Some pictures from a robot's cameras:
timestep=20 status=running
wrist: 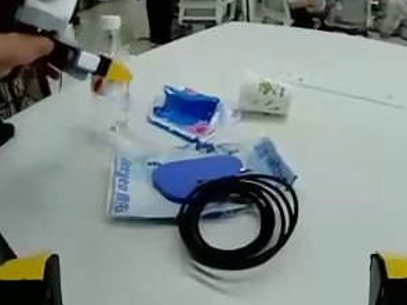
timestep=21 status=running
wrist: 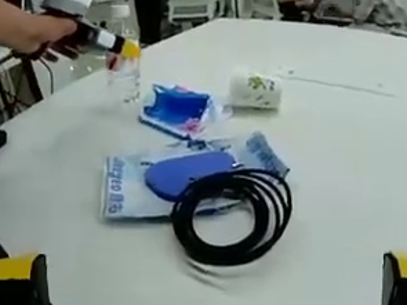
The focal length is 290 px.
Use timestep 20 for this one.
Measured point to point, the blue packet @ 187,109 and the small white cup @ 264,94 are 12.8 cm apart.
